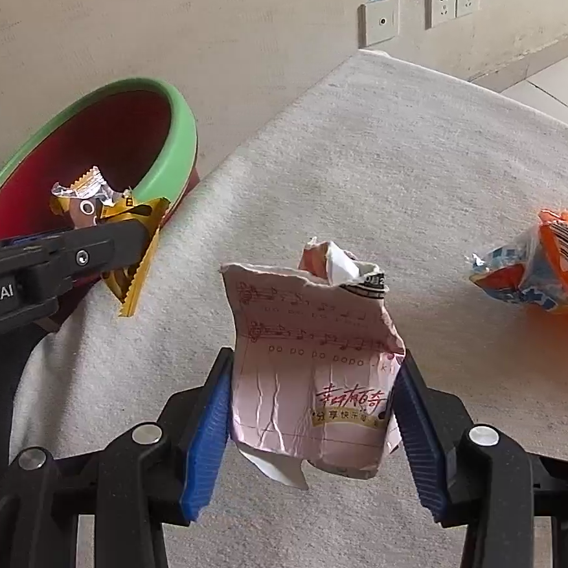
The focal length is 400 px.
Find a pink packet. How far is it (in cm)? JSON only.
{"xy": [320, 350], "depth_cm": 10.5}
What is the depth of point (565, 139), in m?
0.27
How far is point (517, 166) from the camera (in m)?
0.26
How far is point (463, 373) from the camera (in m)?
0.19
